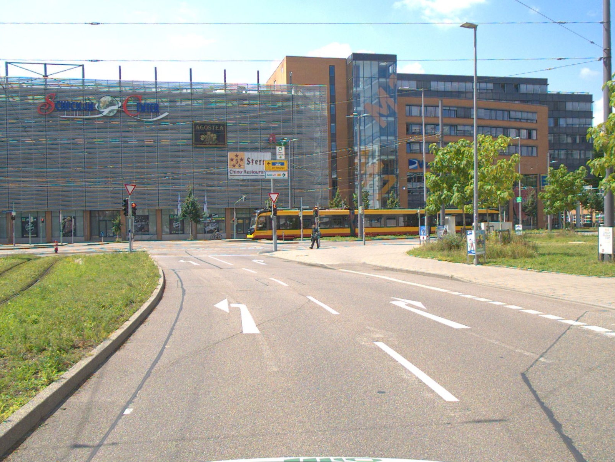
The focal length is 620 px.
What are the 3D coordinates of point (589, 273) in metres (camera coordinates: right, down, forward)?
(8.23, 1.18, 18.22)

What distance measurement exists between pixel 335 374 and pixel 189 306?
6767mm

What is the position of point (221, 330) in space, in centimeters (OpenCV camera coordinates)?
(-135, 148, 970)

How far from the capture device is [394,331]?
9.56 meters

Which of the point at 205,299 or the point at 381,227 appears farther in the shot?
the point at 381,227

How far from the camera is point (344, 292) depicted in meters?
15.9

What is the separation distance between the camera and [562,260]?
2284cm

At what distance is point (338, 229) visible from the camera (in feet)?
244

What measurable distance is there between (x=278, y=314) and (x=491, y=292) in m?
6.40

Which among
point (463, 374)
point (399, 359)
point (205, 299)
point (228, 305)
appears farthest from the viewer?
point (205, 299)

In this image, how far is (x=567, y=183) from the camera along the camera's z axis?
177ft

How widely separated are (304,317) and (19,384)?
5979 mm

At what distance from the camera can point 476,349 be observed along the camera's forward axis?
8.00 meters

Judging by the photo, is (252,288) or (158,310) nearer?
(158,310)

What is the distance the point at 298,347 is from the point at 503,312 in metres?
5.19

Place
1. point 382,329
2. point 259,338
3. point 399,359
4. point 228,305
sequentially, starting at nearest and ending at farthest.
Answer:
1. point 399,359
2. point 259,338
3. point 382,329
4. point 228,305

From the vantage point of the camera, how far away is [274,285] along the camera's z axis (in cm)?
1806

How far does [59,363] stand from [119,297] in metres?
7.40

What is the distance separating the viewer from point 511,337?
9018mm

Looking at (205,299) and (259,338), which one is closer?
(259,338)

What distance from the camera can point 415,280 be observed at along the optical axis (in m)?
19.4

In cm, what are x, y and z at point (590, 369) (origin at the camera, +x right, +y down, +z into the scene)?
(312, 145, 688)

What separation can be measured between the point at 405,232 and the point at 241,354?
71.9 metres
